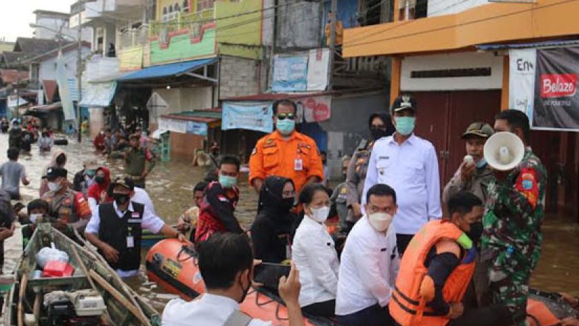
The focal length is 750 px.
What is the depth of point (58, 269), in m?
7.971
